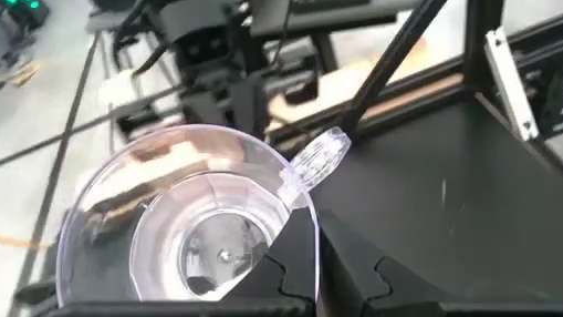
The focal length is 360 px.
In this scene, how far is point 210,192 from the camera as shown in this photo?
0.469 ft

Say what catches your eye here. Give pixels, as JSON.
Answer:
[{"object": "handle", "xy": [299, 198]}, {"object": "clear glass cup", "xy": [190, 229]}]

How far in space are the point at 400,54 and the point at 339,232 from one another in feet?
1.508

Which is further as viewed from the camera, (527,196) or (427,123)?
(427,123)

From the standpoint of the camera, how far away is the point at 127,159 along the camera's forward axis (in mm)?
127

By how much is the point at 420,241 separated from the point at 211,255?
1.221 ft

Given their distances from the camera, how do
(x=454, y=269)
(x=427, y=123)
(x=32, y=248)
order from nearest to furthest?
(x=454, y=269), (x=427, y=123), (x=32, y=248)

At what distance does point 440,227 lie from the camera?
1.471 ft

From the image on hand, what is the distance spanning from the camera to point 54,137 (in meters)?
2.696

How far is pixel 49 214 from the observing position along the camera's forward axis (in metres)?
2.164

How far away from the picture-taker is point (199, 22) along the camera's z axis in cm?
27.9

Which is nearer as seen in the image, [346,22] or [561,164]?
[561,164]

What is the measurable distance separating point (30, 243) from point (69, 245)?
2423 millimetres

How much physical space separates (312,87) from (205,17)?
12.0cm

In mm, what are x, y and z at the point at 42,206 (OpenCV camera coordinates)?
(-1501, 303, 2222)

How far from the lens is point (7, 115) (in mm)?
3183

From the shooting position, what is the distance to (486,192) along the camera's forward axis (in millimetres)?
457

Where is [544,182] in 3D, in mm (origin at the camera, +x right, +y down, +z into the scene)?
(328, 30, 440)
